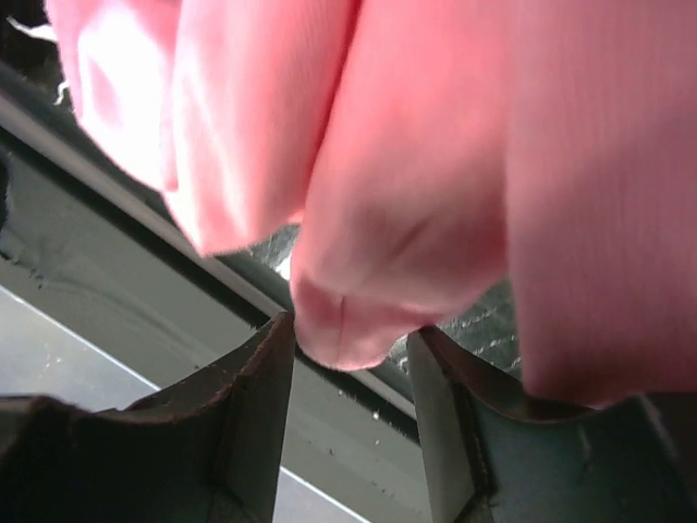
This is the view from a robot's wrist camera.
I wonder if pixel (522, 205) is further away from the camera than pixel (352, 397). Write 1 for yes and 0 for no.
0
In terms of distance to the camera, which is greater: pixel (209, 71) or pixel (322, 265)?
pixel (322, 265)
ok so pixel (114, 290) and pixel (428, 35), which one is further away from the camera in this shot
pixel (114, 290)
From where this photo was taken, how far away is pixel (554, 118)?
6.2 centimetres
